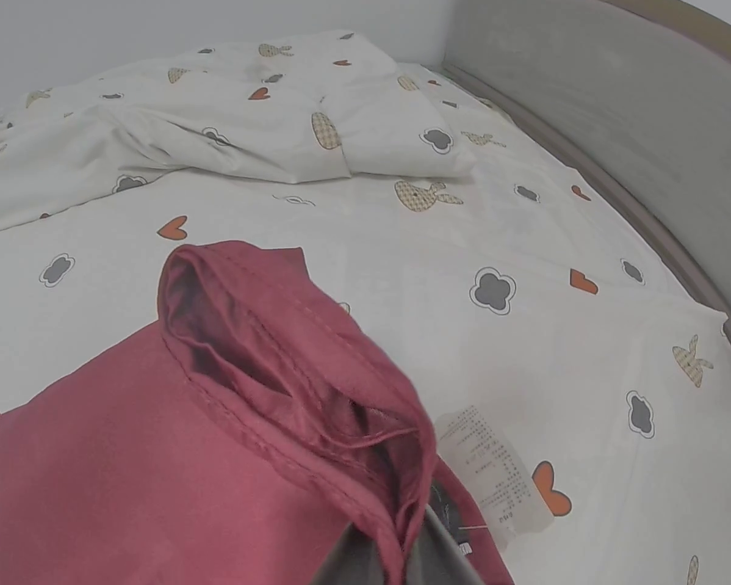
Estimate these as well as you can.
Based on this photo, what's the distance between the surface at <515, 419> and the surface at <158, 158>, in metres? Roughly 0.49 m.
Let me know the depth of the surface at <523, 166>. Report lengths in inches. Somewhere near 20 in.
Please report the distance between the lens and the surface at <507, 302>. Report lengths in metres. The surface at <507, 302> sits about 0.29 m away.
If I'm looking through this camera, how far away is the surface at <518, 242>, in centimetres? Close to 36 cm.
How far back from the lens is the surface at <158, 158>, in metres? Depth: 0.36 m.
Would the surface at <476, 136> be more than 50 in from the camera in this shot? no
